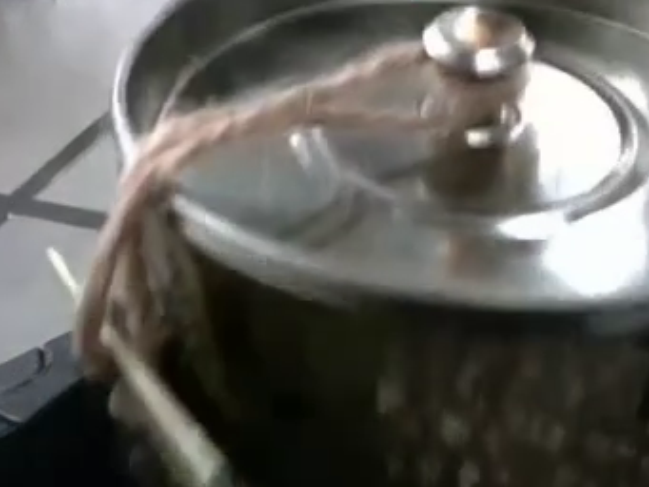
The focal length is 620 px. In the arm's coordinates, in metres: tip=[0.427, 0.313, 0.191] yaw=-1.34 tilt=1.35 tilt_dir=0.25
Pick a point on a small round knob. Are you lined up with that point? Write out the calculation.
Small round knob: at (478, 42)
Going straight down, the gripper lands at: (449, 314)
Gap right in the picture ≈ 0.006 m
Gap up in the picture ≈ 0.018 m
Picture right, in the arm's axes = (cos(yaw), sin(yaw)) = (cos(-1.34), sin(-1.34)) = (0.229, -0.973)
Picture up, in the arm's axes = (-sin(yaw), cos(yaw)) = (0.973, 0.229)
Move = gap right × picture right + gap up × picture up = 0.006 × (0.229, -0.973) + 0.018 × (0.973, 0.229) = (0.019, -0.002) m
New position = tip + move = (0.427, 0.313) + (0.019, -0.002) = (0.446, 0.311) m
Distance to move = √(0.019² + (-0.002)²) = 0.019 m
Lined up (within 0.02 m)? 0.019 < 0.02, so yes
